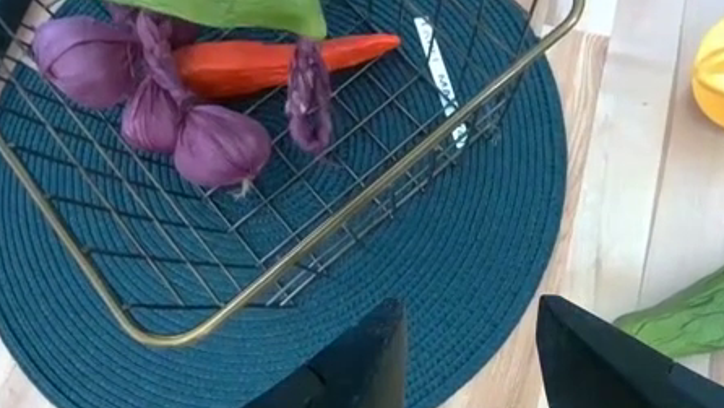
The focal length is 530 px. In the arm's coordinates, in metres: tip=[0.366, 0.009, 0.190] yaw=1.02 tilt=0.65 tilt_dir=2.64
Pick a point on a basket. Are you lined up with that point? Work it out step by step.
Basket: pixel (219, 282)
Spot straight below the gripper: (455, 364)
Error right in the picture ≈ -0.139 m
Error up in the picture ≈ 0.049 m
Picture right, in the arm's axes = (cos(yaw), sin(yaw)) = (cos(1.02), sin(1.02)) = (0.523, 0.852)
Picture up, in the arm's axes = (-sin(yaw), cos(yaw)) = (-0.852, 0.523)
Move = error right · picture right + error up · picture up = -0.139 · (0.523, 0.852) + 0.049 · (-0.852, 0.523) = (-0.114, -0.093) m
New position = tip + move = (0.366, 0.009) + (-0.114, -0.093) = (0.252, -0.084) m
Length of the move = √((-0.114)² + (-0.093)²) = 0.147 m
Lined up (within 0.02 m)? 0.147 ≥ 0.02, so no
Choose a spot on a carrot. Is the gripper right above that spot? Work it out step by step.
Carrot: pixel (228, 69)
Spot straight below the gripper: (455, 364)
Error right in the picture ≈ -0.131 m
Error up in the picture ≈ 0.169 m
Picture right, in the arm's axes = (cos(yaw), sin(yaw)) = (cos(1.02), sin(1.02)) = (0.523, 0.852)
Picture up, in the arm's axes = (-sin(yaw), cos(yaw)) = (-0.852, 0.523)
Move = error right · picture right + error up · picture up = -0.131 · (0.523, 0.852) + 0.169 · (-0.852, 0.523) = (-0.213, -0.023) m
New position = tip + move = (0.366, 0.009) + (-0.213, -0.023) = (0.153, -0.014) m
Length of the move = √((-0.213)² + (-0.023)²) = 0.214 m
Lined up (within 0.02 m)? 0.214 ≥ 0.02, so no
